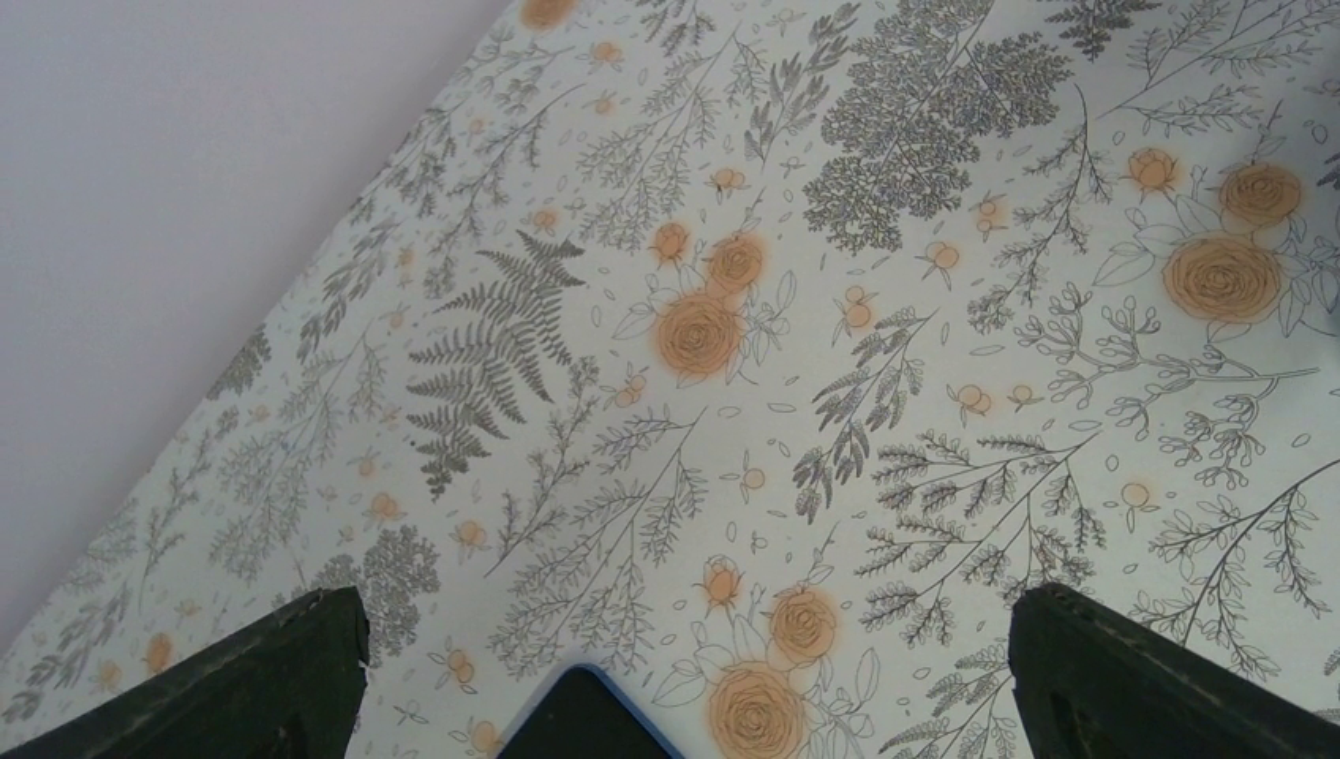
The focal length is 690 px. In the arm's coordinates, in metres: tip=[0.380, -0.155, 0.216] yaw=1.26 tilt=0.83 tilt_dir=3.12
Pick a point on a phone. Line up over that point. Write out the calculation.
Phone: pixel (583, 723)
Where the gripper would land: (843, 627)
Gap right in the picture ≈ -0.114 m
Gap up in the picture ≈ -0.039 m
Picture right, in the arm's axes = (cos(yaw), sin(yaw)) = (cos(1.26), sin(1.26)) = (0.306, 0.952)
Picture up, in the arm's axes = (-sin(yaw), cos(yaw)) = (-0.952, 0.306)
Move = gap right × picture right + gap up × picture up = -0.114 × (0.306, 0.952) + (-0.039) × (-0.952, 0.306) = (0.002, -0.120) m
Goal = tip + move = (0.380, -0.155) + (0.002, -0.120) = (0.382, -0.275) m
Length of the move = √(0.002² + (-0.120)²) = 0.120 m
Lined up already (within 0.02 m)? 0.120 ≥ 0.02, so no
